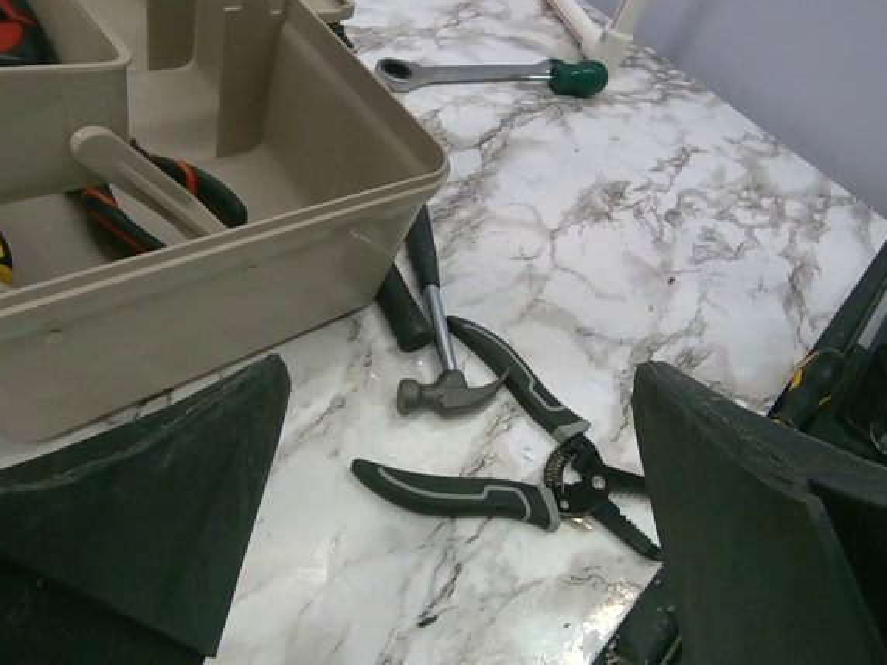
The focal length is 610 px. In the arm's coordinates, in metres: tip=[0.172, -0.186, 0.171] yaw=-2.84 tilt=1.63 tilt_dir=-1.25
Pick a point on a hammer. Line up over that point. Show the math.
Hammer: at (447, 397)
Going straight down, the gripper lands at: (356, 588)
Error right in the image ≈ 0.031 m
Error up in the image ≈ 0.095 m
Image right, in the arm's axes = (cos(yaw), sin(yaw)) = (cos(-2.84), sin(-2.84)) = (-0.955, -0.297)
Image up, in the arm's axes = (-sin(yaw), cos(yaw)) = (0.297, -0.955)
Move = error right × image right + error up × image up = 0.031 × (-0.955, -0.297) + 0.095 × (0.297, -0.955) = (-0.001, -0.100) m
Target = tip + move = (0.172, -0.186) + (-0.001, -0.100) = (0.171, -0.286) m
Distance to move = √((-0.001)² + (-0.100)²) = 0.100 m
Already lined up (within 0.02 m)? 0.100 ≥ 0.02, so no
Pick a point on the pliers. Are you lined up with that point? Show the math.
Pliers: at (540, 506)
Going straight down, the gripper lands at: (356, 588)
Error right in the image ≈ 0.082 m
Error up in the image ≈ 0.045 m
Image right, in the arm's axes = (cos(yaw), sin(yaw)) = (cos(-2.84), sin(-2.84)) = (-0.955, -0.297)
Image up, in the arm's axes = (-sin(yaw), cos(yaw)) = (0.297, -0.955)
Move = error right × image right + error up × image up = 0.082 × (-0.955, -0.297) + 0.045 × (0.297, -0.955) = (-0.065, -0.067) m
Target = tip + move = (0.172, -0.186) + (-0.065, -0.067) = (0.107, -0.253) m
Distance to move = √((-0.065)² + (-0.067)²) = 0.093 m
Lined up (within 0.02 m)? 0.093 ≥ 0.02, so no
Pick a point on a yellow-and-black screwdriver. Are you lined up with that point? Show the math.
Yellow-and-black screwdriver: at (816, 377)
Going straight down, the gripper lands at: (356, 588)
Error right in the image ≈ 0.306 m
Error up in the image ≈ 0.174 m
Image right, in the arm's axes = (cos(yaw), sin(yaw)) = (cos(-2.84), sin(-2.84)) = (-0.955, -0.297)
Image up, in the arm's axes = (-sin(yaw), cos(yaw)) = (0.297, -0.955)
Move = error right × image right + error up × image up = 0.306 × (-0.955, -0.297) + 0.174 × (0.297, -0.955) = (-0.241, -0.257) m
Target = tip + move = (0.172, -0.186) + (-0.241, -0.257) = (-0.069, -0.443) m
Distance to move = √((-0.241)² + (-0.257)²) = 0.352 m
Lined up (within 0.02 m)? 0.352 ≥ 0.02, so no
